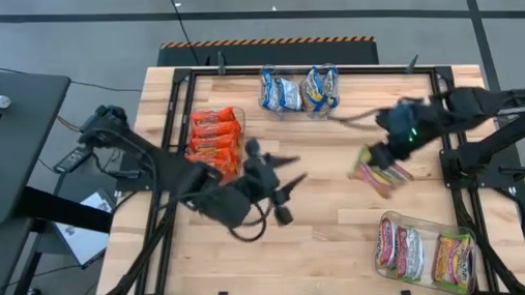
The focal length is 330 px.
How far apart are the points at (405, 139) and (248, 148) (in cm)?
31.8
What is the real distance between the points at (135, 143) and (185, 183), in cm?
12.9
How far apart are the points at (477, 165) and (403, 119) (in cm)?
44.2
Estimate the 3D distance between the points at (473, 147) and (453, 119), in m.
0.349
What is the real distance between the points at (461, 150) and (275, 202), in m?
0.570
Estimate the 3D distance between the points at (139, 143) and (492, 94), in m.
0.663
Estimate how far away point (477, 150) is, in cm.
88.3
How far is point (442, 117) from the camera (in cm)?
60.2
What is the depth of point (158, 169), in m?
0.594
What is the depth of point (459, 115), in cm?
59.2
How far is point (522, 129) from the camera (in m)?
0.758
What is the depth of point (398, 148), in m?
0.692
